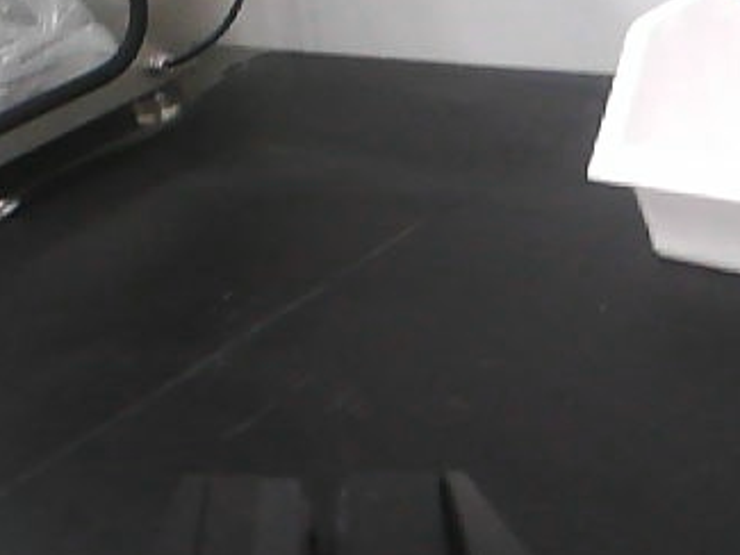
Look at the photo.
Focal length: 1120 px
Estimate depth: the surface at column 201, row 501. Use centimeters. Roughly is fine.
Roughly 11 centimeters.

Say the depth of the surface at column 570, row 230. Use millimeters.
Roughly 638 millimeters.

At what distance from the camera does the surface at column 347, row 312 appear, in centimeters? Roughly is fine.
Roughly 62 centimeters.

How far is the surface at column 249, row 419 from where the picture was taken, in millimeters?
Roughly 541 millimeters.

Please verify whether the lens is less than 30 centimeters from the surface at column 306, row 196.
No.

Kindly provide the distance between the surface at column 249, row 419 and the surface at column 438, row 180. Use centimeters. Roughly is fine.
Roughly 27 centimeters.

